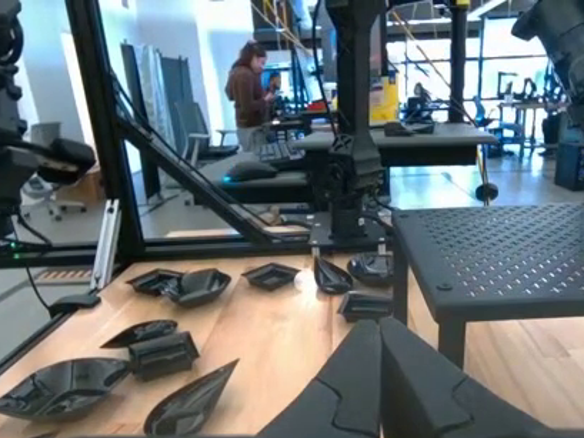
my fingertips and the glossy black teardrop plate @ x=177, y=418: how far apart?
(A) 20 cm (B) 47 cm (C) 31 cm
C
